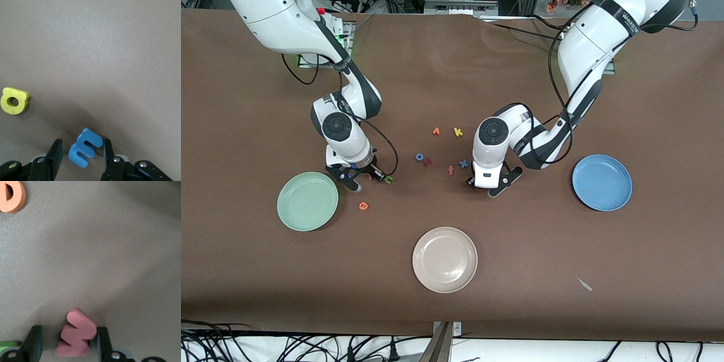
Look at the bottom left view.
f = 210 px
The spot at [164, 317] nearer to the lens than the spot at [29, 353]?

No.

How far into the scene is the spot at [148, 264], counting from the camera? Answer in a sentence.

The depth of the spot at [148, 264] is 14.8 centimetres.

What is the distance between the camera and the spot at [165, 308]? Answer in a sentence.

The range from the camera to the spot at [165, 308] is 15.5 centimetres.

How far is the spot at [63, 273] from me, looking through this camera? Answer in a sentence.

The z-distance from the camera to the spot at [63, 273] is 14.8 centimetres.

What is the distance between the camera and the spot at [44, 227]? Answer in a sentence.

From the lens, the spot at [44, 227] is about 14.2 centimetres away.

